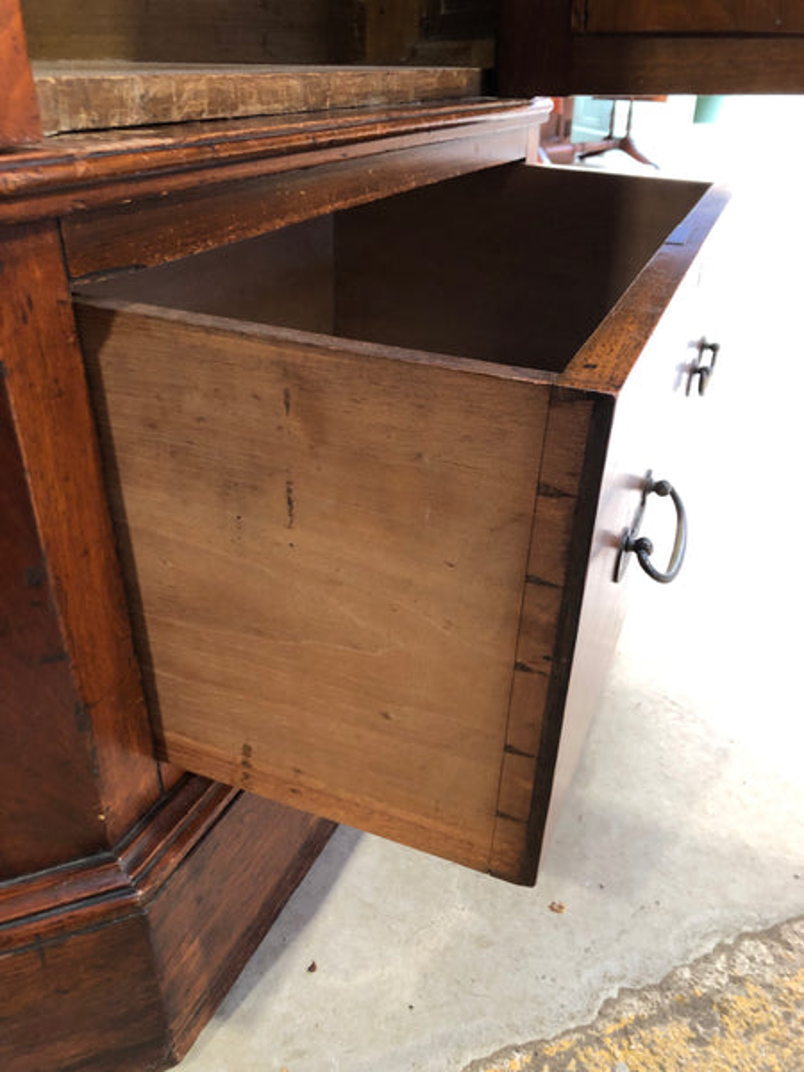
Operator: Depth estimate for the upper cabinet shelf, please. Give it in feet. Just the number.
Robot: 4.0
